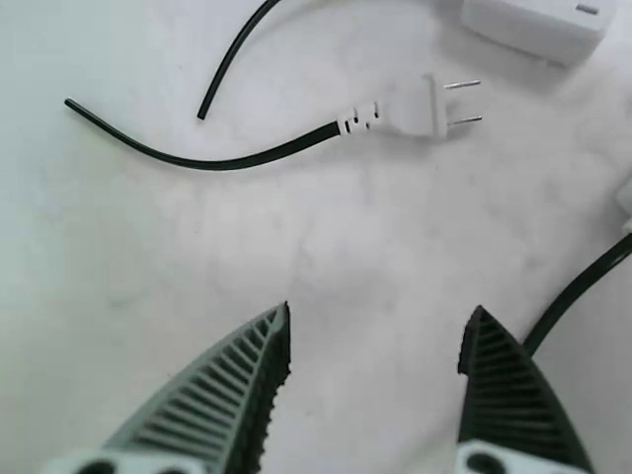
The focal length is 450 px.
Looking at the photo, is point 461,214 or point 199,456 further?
point 461,214

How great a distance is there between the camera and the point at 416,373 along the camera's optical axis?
14.9cm

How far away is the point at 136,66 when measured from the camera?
0.172 meters

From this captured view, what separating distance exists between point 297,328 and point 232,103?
0.085 m

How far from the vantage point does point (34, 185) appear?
0.172m

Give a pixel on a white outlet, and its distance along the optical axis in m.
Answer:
(533, 24), 0.144 m

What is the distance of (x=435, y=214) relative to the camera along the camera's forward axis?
15.3 centimetres

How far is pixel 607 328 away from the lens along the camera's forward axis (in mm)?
144

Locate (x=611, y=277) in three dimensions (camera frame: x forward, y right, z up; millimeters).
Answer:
(145, 98, -15)

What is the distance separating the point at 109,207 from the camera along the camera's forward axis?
0.168 meters

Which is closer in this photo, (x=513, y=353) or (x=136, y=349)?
(x=513, y=353)

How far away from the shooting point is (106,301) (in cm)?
16.5

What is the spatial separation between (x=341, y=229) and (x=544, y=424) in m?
0.087

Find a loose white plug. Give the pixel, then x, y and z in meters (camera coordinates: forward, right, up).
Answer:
(410,110), at (0.146, 0.034, 0.040)

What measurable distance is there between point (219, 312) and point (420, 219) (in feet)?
0.253

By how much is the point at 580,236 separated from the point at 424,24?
0.090 metres

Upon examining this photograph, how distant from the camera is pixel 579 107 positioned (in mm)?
151

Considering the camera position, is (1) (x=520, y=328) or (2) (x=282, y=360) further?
(1) (x=520, y=328)

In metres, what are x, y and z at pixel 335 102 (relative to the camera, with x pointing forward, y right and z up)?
(0.161, 0.011, 0.047)
